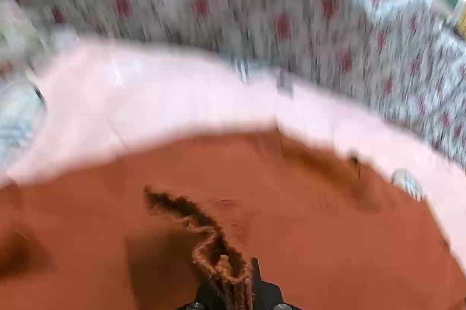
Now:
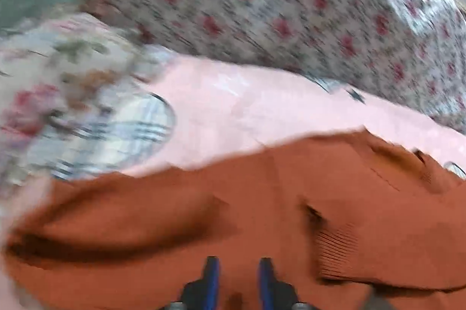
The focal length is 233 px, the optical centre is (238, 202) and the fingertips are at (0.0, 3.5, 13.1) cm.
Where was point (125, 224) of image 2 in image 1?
out of view
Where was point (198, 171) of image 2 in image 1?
[40, 187]
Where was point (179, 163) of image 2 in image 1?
[22, 176]
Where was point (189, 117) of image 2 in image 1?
[58, 115]
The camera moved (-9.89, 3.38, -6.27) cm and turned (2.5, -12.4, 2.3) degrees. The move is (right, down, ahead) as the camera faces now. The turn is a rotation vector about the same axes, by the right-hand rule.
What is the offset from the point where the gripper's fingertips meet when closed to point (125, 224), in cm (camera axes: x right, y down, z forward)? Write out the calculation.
In image 1: out of view, so can't triangulate
Depth ≈ 16.7 cm
Right of the camera ≈ -8.9 cm
Down from the camera ≈ 1.7 cm
From the fingertips = (right, down, depth) - fingertips = (-8.9, 1.7, 16.7) - (0.0, 3.5, 13.1) = (-8.9, -1.8, 3.6) cm
Between the fingers? no
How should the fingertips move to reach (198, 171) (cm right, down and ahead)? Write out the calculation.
In image 1: (40, 187)
Lens distortion: too large to triangulate
Depth ≈ 25.2 cm
Right of the camera ≈ -4.5 cm
Down from the camera ≈ -3.4 cm
From the fingertips = (right, down, depth) - fingertips = (-4.5, -3.4, 25.2) - (0.0, 3.5, 13.1) = (-4.5, -6.9, 12.1) cm
Between the fingers? no
